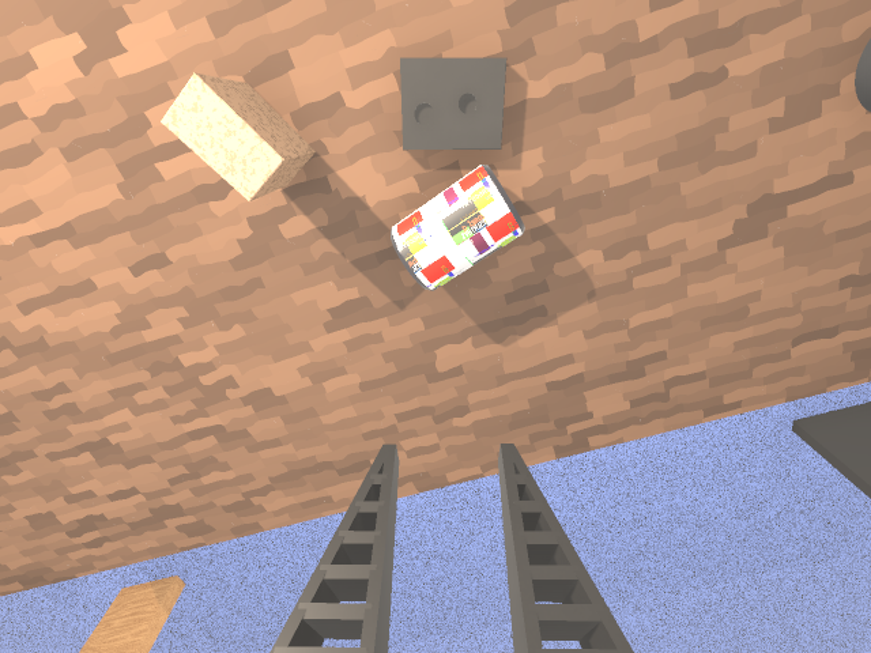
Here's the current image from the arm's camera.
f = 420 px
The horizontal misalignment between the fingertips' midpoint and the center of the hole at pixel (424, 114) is 93 mm.
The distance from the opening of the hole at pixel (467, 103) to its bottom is 5 mm.
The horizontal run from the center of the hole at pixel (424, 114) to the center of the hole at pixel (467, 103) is 40 mm.
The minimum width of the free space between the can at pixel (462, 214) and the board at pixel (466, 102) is 15 mm.
